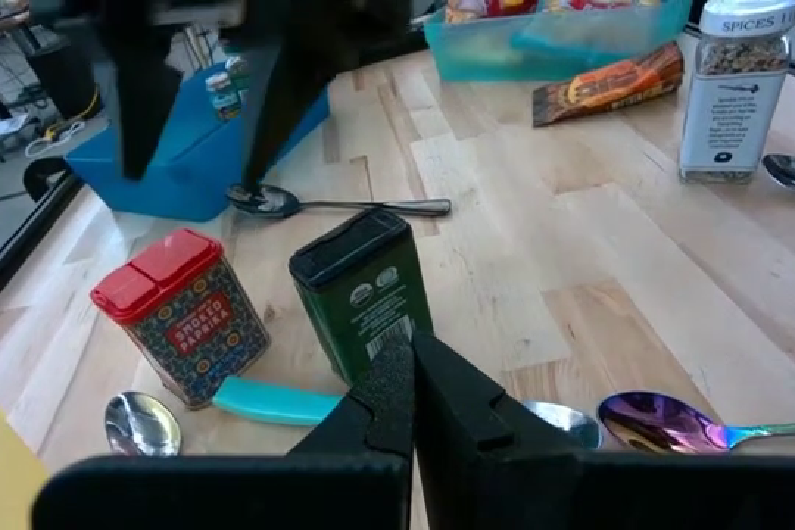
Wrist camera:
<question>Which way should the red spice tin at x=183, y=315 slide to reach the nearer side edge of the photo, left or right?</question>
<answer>left</answer>
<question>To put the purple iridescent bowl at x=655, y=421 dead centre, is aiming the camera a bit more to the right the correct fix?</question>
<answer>yes</answer>
